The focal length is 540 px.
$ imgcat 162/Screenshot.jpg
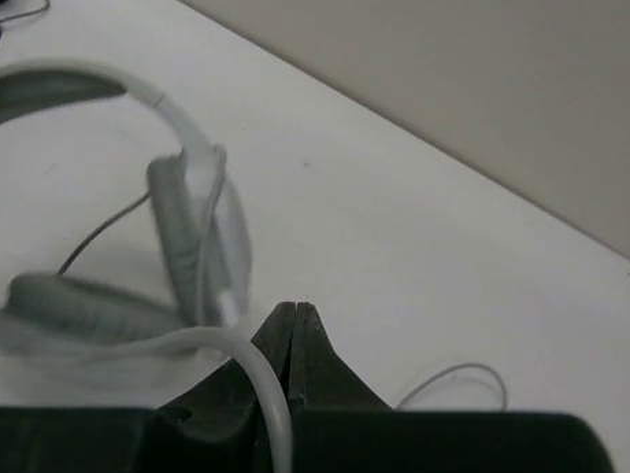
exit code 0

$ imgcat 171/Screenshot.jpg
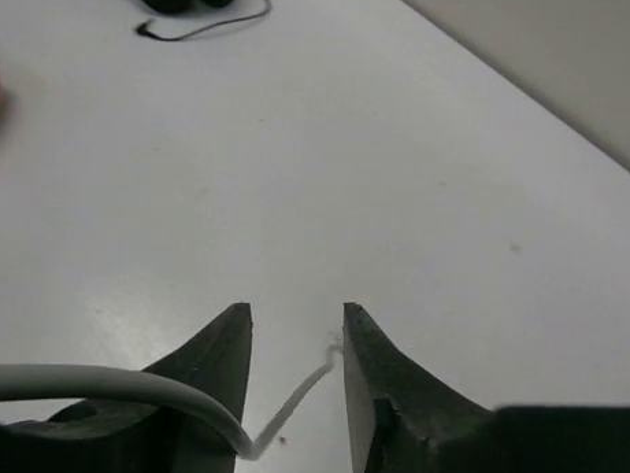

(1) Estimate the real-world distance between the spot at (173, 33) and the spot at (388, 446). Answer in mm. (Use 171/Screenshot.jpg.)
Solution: 555
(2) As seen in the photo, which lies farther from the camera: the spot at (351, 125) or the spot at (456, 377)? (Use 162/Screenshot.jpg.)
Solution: spot at (351, 125)
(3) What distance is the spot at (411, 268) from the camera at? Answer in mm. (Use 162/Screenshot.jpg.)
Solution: 583
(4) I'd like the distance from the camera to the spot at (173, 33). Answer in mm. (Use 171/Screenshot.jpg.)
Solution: 547
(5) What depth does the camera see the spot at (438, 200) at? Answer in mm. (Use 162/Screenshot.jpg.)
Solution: 655
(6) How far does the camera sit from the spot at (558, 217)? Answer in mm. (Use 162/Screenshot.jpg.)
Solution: 711
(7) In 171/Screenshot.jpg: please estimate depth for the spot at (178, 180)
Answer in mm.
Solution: 458
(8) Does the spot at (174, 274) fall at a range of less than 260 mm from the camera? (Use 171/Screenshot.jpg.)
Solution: no
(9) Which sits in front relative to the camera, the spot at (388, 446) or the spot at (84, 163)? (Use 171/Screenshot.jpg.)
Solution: spot at (388, 446)
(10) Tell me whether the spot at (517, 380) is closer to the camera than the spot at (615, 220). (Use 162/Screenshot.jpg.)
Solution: yes
